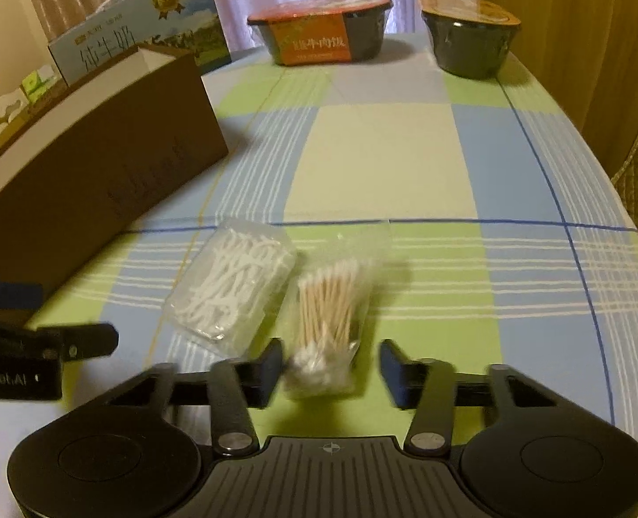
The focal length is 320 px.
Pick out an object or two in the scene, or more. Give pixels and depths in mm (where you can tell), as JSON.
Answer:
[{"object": "checked green-and-blue desk", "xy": [419, 162], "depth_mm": 266}, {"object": "clear plastic bag", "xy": [327, 315]}]

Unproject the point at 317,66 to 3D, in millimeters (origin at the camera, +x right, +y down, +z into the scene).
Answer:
(-3, -282, 418)

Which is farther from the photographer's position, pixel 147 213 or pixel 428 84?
pixel 428 84

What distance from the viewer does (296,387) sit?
13.2 centimetres

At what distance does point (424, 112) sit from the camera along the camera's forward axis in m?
0.311

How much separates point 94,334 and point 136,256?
0.139 meters

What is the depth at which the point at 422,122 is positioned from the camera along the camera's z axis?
0.300 meters

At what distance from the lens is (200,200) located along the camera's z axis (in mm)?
283

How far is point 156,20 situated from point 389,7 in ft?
1.159

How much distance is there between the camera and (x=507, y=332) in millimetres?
172

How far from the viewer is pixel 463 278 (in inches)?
7.79

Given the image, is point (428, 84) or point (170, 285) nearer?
point (170, 285)

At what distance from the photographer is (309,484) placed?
0.045 meters

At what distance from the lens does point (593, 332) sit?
156mm

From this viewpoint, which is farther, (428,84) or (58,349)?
(428,84)

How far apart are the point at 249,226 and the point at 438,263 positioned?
132mm

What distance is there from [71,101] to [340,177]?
0.410m

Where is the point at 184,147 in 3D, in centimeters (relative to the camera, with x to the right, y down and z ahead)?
(-12.7, -10.5, 27.6)
